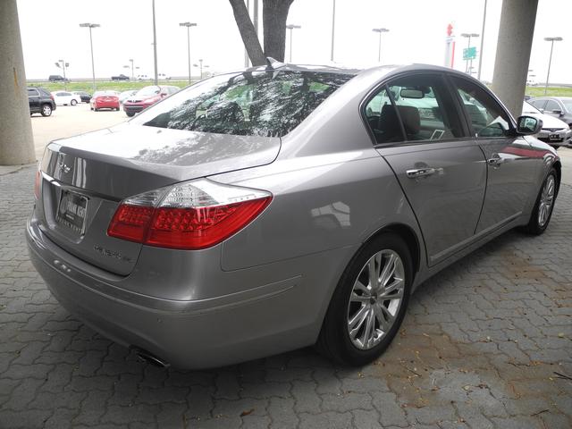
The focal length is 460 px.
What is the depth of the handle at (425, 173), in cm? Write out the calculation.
Endpoints: (406, 174), (440, 170)
Physical size ≈ 16.5 cm
Size in the image = √((440 − 406)² + (174 − 170)²) = 34 px
Depth = focal length × physical size / size in the image = 460 × 16.5 / 34 = 223.2 cm
